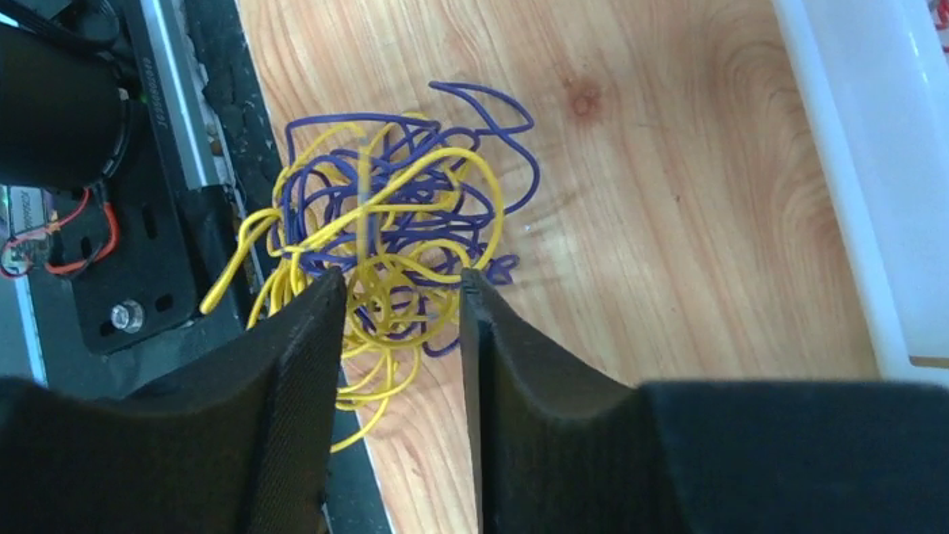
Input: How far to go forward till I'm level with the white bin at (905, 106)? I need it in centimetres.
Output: 1.2 centimeters
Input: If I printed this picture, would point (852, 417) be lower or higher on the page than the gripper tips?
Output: lower
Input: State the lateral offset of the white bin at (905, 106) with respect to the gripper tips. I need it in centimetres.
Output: right by 10.5 centimeters
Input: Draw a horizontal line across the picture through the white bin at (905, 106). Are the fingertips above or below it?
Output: below
